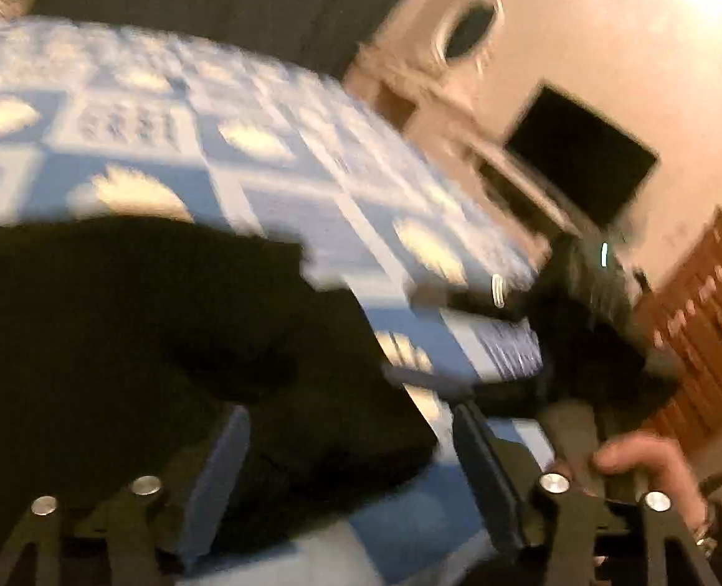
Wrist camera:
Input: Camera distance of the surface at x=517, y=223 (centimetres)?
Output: Estimated at 188.6 centimetres.
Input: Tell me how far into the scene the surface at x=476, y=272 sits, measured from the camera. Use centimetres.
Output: I'd estimate 62.8 centimetres.
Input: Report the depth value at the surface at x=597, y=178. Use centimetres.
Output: It's about 153.2 centimetres away.
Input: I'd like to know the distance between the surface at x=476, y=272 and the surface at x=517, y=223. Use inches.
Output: About 57.1 inches.
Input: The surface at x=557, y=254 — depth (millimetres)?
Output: The camera is 217 millimetres from the surface at x=557, y=254.
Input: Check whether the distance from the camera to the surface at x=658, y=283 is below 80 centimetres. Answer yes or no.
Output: No.
